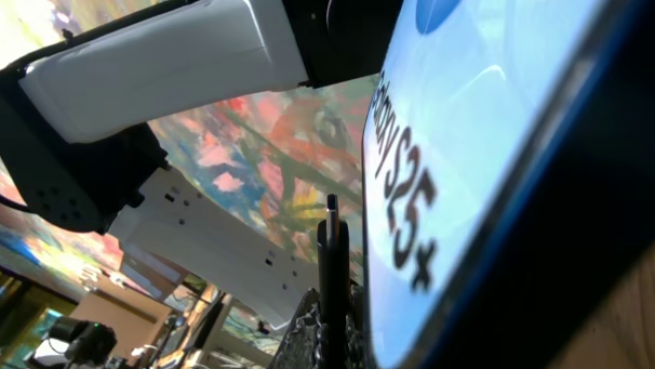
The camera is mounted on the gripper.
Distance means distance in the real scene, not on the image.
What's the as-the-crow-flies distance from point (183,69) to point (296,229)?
approx. 111.5 cm

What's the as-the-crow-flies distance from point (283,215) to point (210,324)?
approx. 41.8 cm

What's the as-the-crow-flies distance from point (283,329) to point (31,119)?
approx. 24.0 cm

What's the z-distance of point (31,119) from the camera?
approx. 21.0 cm

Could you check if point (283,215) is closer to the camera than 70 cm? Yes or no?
no

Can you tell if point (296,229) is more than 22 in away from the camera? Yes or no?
yes

